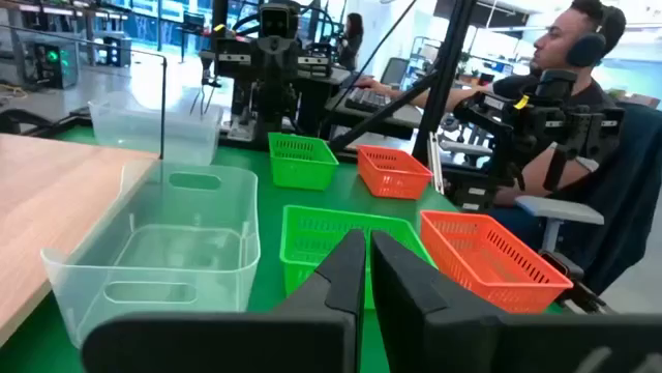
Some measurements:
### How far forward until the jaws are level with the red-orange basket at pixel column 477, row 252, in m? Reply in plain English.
0.321 meters.

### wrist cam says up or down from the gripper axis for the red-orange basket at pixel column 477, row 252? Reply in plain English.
Head down to aim at the red-orange basket at pixel column 477, row 252.

